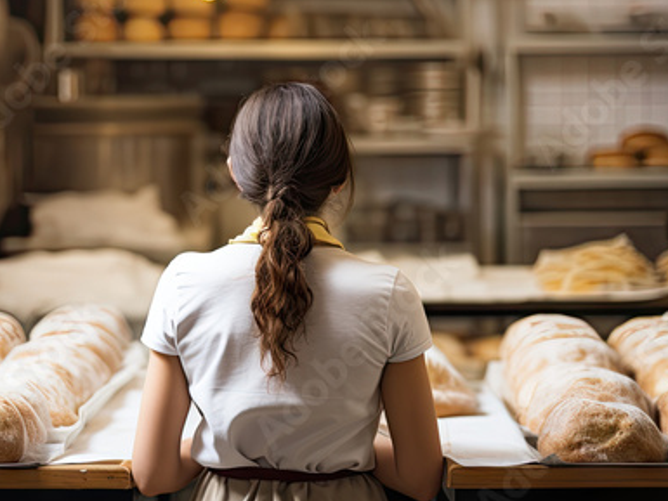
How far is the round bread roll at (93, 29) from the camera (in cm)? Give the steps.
Edge pixels: (74, 27), (118, 27)
True span: about 17.3 cm
Span in pixels = 118 - 74 = 44 px
Focal length: about 1110 px
Depth = focal length * true span / span in pixels = 1110 * 17.3 / 44 = 436.4 cm
